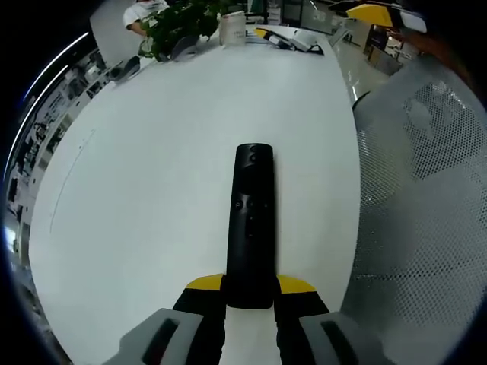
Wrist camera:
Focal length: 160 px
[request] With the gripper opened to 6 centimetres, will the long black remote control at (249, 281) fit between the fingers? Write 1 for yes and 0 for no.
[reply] 1
